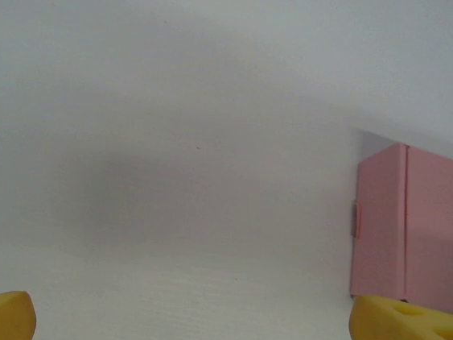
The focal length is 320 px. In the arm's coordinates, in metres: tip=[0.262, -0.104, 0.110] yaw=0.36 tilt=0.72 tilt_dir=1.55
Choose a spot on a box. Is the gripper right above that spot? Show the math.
Box: at (401, 225)
Where the gripper would land: (148, 284)
Offset right in the picture ≈ 0.147 m
Offset up in the picture ≈ 0.033 m
Picture right, in the arm's axes = (cos(yaw), sin(yaw)) = (cos(0.36), sin(0.36)) = (0.936, 0.352)
Picture up, in the arm's axes = (-sin(yaw), cos(yaw)) = (-0.352, 0.936)
Move = offset right × picture right + offset up × picture up = 0.147 × (0.936, 0.352) + 0.033 × (-0.352, 0.936) = (0.126, 0.083) m
Goal = tip + move = (0.262, -0.104) + (0.126, 0.083) = (0.388, -0.021) m
Distance to move = √(0.126² + 0.083²) = 0.151 m
Lined up (within 0.02 m)? 0.151 ≥ 0.02, so no
